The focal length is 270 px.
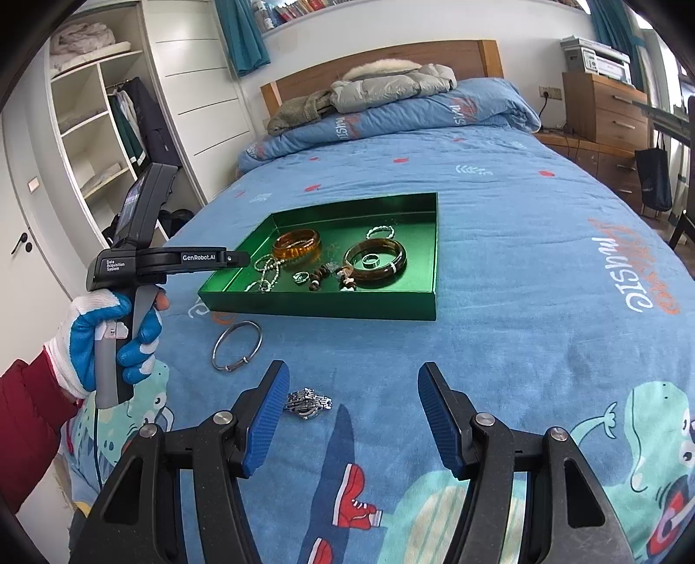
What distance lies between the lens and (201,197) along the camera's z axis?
4.448 ft

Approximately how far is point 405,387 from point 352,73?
59.26 inches

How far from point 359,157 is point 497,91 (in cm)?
82.4

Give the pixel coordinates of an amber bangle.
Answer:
(298, 245)

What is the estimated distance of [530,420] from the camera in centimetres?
14.4

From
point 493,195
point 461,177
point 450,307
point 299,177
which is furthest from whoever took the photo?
point 299,177

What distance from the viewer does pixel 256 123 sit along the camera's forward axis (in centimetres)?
164.6

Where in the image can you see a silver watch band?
[309, 404]

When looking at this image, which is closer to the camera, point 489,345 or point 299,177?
point 489,345

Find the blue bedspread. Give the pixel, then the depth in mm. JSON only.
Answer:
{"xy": [521, 304], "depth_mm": 219}

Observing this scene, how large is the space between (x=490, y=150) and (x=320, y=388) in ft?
2.518

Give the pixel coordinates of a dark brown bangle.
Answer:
[376,260]

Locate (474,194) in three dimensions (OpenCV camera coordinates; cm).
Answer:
(21.4, -18.0, 41.5)

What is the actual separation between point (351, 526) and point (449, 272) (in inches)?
10.04

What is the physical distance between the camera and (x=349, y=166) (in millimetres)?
716

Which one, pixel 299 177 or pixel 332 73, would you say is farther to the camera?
pixel 332 73

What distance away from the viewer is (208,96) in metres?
1.201

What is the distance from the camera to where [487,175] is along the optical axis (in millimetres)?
479

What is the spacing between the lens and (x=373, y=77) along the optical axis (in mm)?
1000

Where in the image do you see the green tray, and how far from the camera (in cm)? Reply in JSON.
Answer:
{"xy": [322, 306], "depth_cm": 26.4}

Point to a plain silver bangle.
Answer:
(237,345)

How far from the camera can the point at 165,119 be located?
99.2cm

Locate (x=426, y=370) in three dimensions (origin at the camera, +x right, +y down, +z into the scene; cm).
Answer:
(2.9, 2.9, 10.0)
